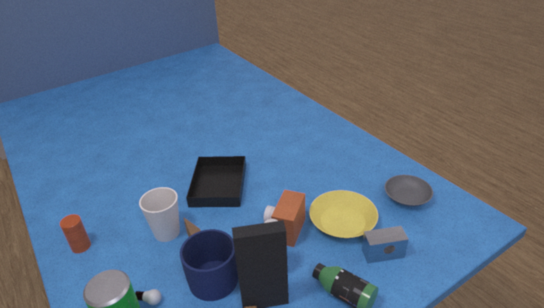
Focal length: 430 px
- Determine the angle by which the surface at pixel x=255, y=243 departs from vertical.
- 0 degrees
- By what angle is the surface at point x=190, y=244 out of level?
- 89 degrees
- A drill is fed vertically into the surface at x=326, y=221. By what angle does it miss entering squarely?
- 0 degrees
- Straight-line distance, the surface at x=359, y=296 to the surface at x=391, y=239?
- 14.5 cm
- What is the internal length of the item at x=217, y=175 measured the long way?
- 15.7 cm
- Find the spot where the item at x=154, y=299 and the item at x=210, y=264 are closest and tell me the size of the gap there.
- 5.1 cm
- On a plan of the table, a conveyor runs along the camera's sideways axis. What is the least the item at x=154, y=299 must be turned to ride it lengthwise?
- 8 degrees
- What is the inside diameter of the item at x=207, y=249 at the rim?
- 9.2 cm
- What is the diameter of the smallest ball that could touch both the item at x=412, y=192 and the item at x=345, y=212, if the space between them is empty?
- 4.8 cm
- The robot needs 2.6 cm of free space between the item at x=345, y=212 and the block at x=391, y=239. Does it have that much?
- No
